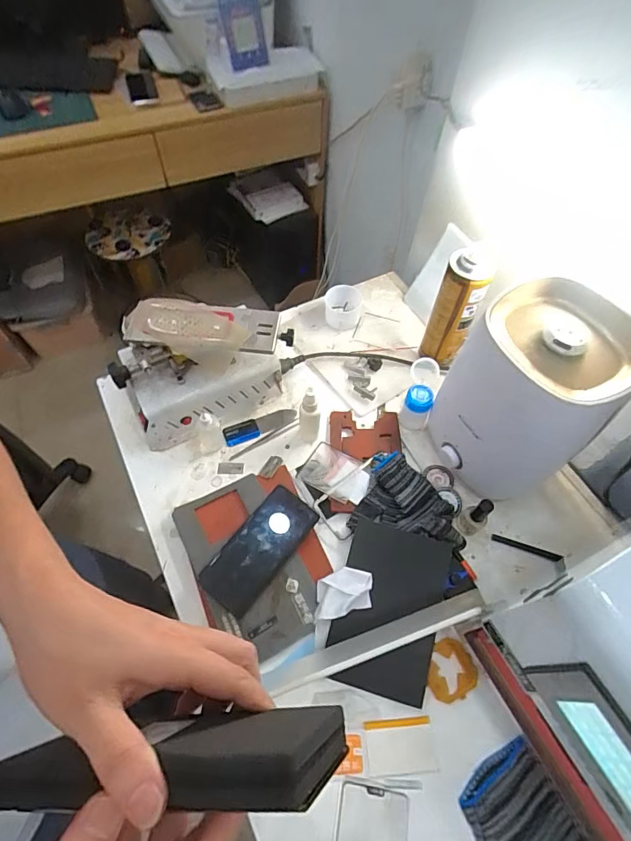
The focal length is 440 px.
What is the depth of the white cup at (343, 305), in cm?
80.4
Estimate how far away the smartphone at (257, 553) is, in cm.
59.0
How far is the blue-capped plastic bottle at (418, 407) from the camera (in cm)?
67.6
